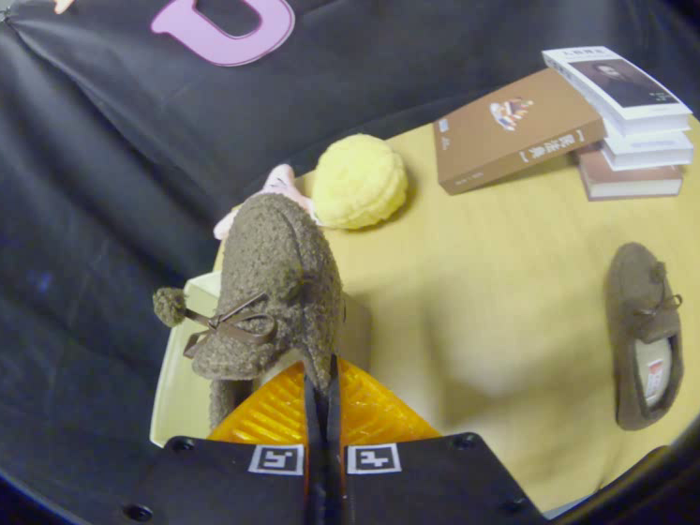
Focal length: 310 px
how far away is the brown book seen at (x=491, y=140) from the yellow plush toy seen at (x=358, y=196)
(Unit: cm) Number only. 22.3
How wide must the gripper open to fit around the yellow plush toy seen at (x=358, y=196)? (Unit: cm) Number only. 14.3
